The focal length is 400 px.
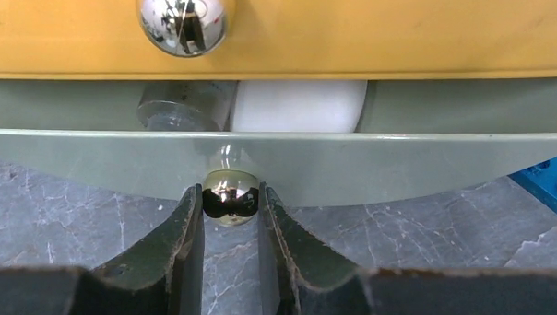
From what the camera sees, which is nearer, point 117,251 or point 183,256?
point 183,256

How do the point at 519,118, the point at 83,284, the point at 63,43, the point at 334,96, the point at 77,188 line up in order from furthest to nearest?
1. the point at 77,188
2. the point at 334,96
3. the point at 519,118
4. the point at 63,43
5. the point at 83,284

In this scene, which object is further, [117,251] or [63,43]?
[117,251]

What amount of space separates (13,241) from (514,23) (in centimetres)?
24.6

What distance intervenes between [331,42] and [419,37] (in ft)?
0.076

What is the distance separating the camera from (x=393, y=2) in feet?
0.331

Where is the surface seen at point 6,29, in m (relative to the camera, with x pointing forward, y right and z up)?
(0.111, -0.082, 0.039)

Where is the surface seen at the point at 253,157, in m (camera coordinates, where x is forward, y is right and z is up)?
(0.140, -0.009, 0.000)

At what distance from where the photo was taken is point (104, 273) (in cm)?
7.0

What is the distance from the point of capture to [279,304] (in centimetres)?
6.7

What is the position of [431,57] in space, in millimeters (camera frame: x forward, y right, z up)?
(118, 43, 29)

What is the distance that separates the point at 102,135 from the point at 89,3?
0.148 feet

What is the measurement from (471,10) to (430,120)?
0.212ft

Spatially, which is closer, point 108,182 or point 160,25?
point 160,25

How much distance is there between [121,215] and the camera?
0.212 metres

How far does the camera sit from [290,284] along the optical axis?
0.066 meters

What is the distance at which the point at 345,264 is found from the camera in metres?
0.080

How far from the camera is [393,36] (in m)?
0.111

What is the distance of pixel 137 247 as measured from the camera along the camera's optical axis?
87 millimetres

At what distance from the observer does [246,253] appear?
0.200 m

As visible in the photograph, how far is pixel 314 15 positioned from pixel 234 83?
0.230 feet

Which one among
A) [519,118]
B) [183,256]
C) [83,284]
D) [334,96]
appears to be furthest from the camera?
[334,96]

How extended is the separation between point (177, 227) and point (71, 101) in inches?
4.07
